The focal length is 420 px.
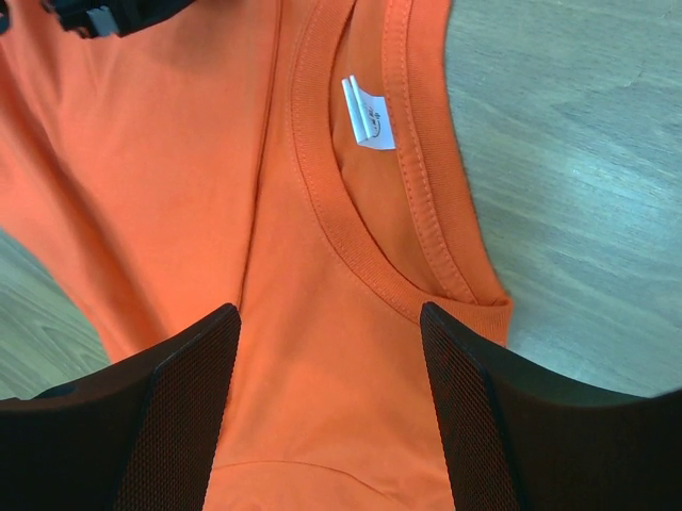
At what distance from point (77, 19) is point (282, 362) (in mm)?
187

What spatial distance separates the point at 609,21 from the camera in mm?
164

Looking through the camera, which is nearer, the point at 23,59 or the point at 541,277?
the point at 541,277

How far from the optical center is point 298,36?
21.1cm

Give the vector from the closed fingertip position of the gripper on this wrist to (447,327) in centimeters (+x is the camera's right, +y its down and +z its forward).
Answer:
(3.4, 0.0, -3.1)

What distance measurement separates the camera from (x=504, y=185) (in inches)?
7.41

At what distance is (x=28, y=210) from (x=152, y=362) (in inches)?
11.69

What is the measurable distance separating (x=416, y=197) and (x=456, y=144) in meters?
0.030

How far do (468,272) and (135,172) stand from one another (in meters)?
0.211

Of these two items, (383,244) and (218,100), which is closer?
(383,244)

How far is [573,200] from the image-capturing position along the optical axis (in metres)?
0.179

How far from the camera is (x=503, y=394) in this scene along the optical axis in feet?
0.242

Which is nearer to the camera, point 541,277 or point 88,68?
point 541,277

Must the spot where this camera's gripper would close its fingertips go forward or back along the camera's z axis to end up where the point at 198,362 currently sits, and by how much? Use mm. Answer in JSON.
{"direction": "back", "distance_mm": 39}

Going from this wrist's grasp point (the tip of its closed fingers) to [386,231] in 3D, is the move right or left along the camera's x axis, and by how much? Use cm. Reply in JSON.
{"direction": "right", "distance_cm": 2.6}

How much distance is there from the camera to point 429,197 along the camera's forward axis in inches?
7.65

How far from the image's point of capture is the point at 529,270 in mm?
190

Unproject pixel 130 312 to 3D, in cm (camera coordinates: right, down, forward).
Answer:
(-14.1, 3.6, 27.8)

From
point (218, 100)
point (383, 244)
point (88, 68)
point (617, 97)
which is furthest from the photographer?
point (88, 68)

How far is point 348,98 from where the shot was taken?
6.99 inches

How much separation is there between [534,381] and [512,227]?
0.124m

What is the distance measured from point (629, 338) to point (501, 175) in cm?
8.9

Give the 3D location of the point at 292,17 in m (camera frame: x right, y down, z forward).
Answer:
(-0.026, -0.122, 0.211)

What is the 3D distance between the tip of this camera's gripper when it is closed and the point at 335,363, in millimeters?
94

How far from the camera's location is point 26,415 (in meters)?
0.053

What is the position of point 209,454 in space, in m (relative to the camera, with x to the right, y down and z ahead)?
(-0.038, 0.056, 0.119)

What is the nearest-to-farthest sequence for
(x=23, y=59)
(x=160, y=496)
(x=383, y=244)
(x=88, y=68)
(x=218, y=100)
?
(x=160, y=496)
(x=383, y=244)
(x=218, y=100)
(x=88, y=68)
(x=23, y=59)
